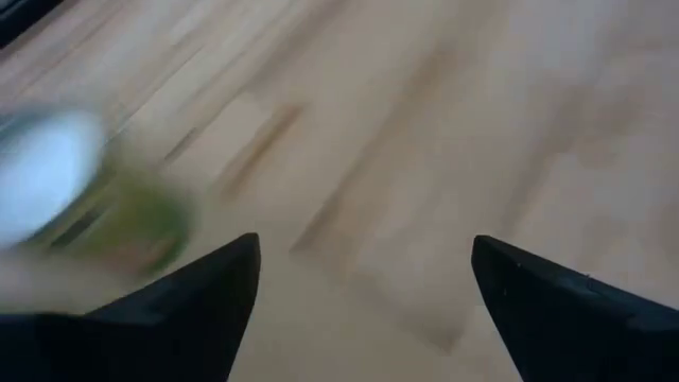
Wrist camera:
Query: 130 mm: is the surface at (425, 119) farther than that from the camera? Reply YES or NO.
Result: YES.
Query: What's the distance to the surface at (369, 89) from the camera position?
Result: 320 mm.
Query: Where along the depth axis is the surface at (620, 138), counting from the camera?
Result: 299 mm.
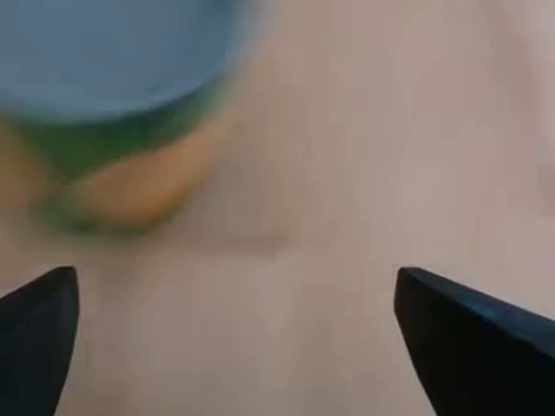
Query: 83 mm: is the surface at (283, 42) farther than that from the camera? Reply YES or NO.
Result: YES.
Query: What's the distance to the can at (88, 50) from the camera position?
Result: 97 mm.
Query: Where along the depth axis is the surface at (450, 284), counting from the camera?
Result: 103 mm.
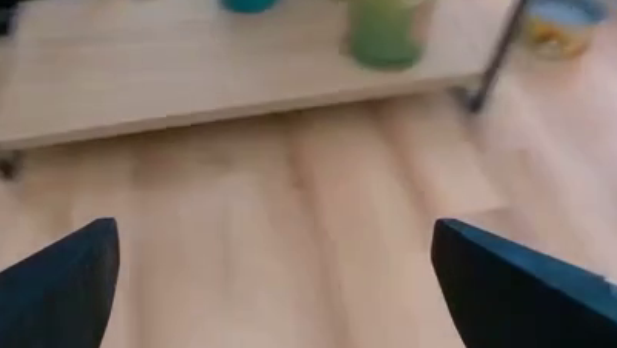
Query: 200 mm: is the shelf at (210, 71) farther than that from the camera? Reply YES or NO.
Result: YES.
Query: What's the distance to the surface at (305, 277) from the camera position?
Result: 344 mm.
Query: Where along the depth axis is the surface at (482, 100), counting from the camera?
Result: 435 mm.
